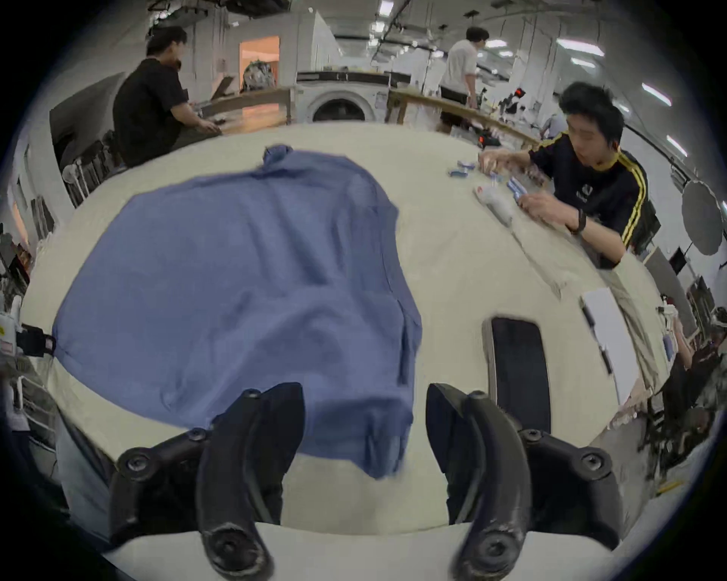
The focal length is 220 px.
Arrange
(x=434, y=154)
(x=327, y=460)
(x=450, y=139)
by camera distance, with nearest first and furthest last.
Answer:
(x=327, y=460), (x=434, y=154), (x=450, y=139)

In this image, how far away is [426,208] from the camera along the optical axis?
1.085ft

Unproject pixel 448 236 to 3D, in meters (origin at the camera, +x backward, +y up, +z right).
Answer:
(-0.290, 0.078, 0.122)

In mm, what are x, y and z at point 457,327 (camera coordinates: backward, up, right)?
(-200, -37, 94)

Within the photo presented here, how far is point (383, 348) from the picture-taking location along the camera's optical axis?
0.18 meters

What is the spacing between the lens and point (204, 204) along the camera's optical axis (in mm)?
297

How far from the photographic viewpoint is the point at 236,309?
19.4 centimetres

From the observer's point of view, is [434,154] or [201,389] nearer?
[201,389]

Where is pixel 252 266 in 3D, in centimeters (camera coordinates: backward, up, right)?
(-23.0, 2.9, -12.9)

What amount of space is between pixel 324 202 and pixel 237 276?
0.571 ft

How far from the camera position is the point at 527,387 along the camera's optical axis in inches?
6.06

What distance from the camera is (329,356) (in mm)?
171

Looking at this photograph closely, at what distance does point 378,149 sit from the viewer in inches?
19.93

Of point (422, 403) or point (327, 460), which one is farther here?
point (422, 403)

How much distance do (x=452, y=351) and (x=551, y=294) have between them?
0.684 ft

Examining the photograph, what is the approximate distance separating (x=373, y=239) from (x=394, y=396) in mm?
179

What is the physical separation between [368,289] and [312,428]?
0.14 meters

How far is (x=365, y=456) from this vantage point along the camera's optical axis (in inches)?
5.09

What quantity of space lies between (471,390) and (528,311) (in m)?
0.14

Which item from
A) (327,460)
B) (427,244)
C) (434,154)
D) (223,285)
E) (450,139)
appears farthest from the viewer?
(450,139)

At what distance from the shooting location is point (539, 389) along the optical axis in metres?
0.15

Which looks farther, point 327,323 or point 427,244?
point 427,244

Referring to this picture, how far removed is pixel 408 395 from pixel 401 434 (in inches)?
1.20
